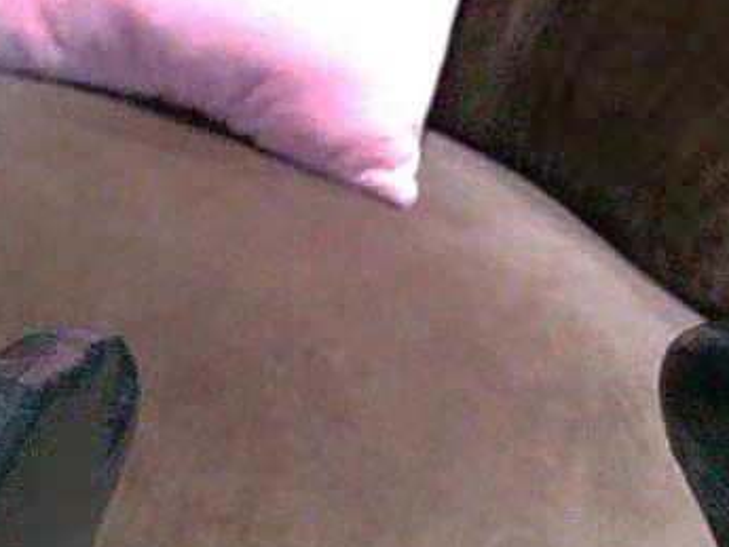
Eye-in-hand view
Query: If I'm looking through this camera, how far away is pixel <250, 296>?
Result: 0.376 m
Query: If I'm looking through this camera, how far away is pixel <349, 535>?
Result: 0.311 m
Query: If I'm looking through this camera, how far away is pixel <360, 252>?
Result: 0.438 m
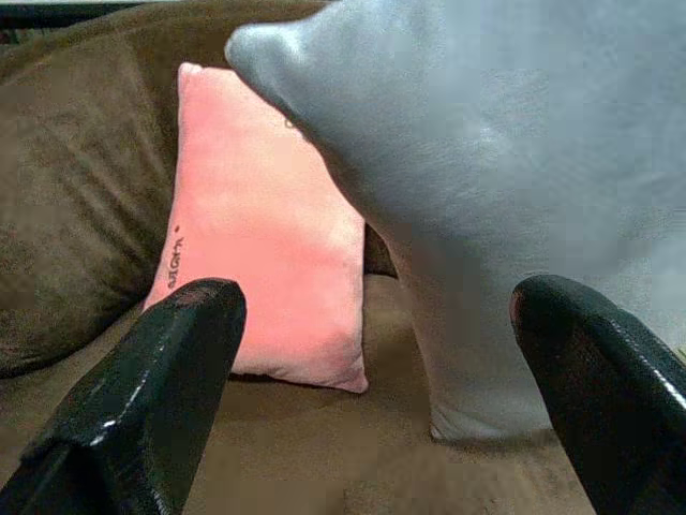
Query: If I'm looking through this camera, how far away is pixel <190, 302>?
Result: 0.079 m
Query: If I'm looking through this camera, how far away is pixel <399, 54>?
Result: 0.156 m
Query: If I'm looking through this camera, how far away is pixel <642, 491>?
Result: 0.062 m
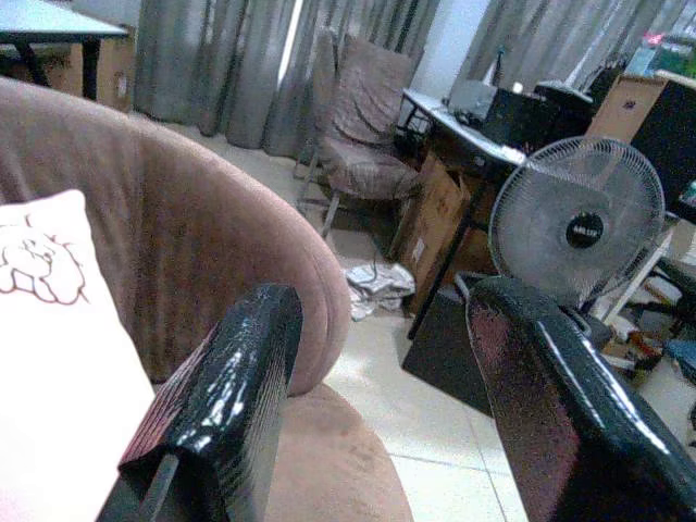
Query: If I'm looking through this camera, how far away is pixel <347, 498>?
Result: 0.568 m
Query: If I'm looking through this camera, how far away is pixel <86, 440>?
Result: 0.357 m
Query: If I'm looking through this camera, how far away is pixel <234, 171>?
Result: 0.654 m
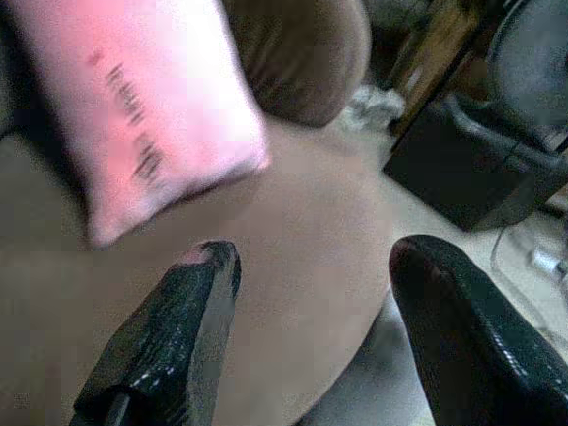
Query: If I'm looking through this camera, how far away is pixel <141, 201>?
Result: 0.413 m
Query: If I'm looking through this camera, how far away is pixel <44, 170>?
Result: 0.474 m
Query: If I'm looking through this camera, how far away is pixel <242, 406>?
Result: 0.382 m
